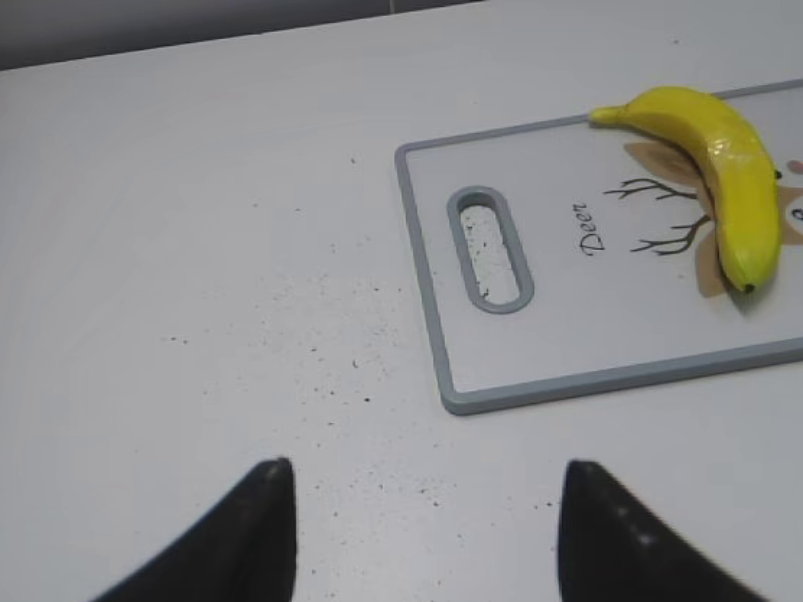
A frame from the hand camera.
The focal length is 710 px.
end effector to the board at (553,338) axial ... 26.1 centimetres
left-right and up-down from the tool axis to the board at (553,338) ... 7.3 centimetres right, 7.0 centimetres down
